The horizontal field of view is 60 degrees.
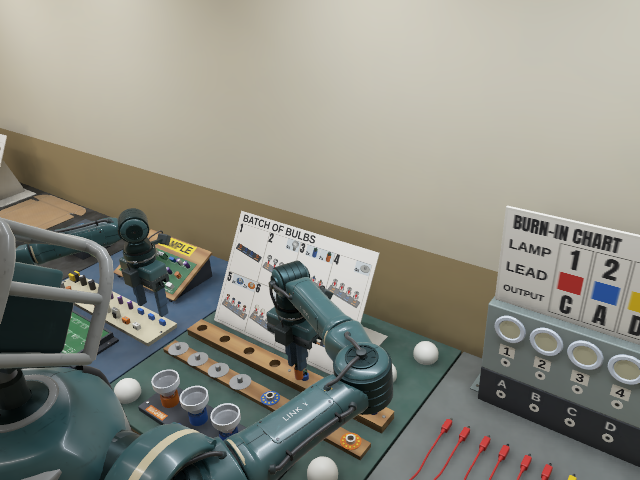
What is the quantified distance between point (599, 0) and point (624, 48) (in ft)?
0.283

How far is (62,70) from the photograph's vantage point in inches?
75.35

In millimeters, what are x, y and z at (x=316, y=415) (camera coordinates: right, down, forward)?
(-5, 236, 750)

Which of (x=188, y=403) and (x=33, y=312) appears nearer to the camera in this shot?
(x=33, y=312)

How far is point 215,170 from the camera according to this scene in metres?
1.644

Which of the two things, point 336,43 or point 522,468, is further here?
point 336,43

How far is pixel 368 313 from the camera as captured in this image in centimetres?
150.7

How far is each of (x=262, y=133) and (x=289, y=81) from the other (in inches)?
7.07

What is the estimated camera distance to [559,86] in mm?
978

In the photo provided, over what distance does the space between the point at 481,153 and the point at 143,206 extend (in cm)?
127.2

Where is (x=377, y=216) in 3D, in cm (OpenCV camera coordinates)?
(13.9, -5.7, 134.7)

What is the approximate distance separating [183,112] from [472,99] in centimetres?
88.3

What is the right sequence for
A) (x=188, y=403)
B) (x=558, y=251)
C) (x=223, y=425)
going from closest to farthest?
(x=558, y=251) → (x=223, y=425) → (x=188, y=403)

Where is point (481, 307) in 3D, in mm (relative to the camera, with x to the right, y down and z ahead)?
(369, 154, 1275)

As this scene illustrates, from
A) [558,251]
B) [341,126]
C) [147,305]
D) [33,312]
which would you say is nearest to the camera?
[33,312]

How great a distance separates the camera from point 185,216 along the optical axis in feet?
6.023

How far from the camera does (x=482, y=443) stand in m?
1.078

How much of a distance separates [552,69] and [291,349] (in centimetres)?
72.7

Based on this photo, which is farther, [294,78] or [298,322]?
[294,78]

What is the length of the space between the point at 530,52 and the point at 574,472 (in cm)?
76.6

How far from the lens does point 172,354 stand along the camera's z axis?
1.356 m

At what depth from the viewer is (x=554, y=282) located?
997 mm

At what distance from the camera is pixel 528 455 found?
3.457 feet
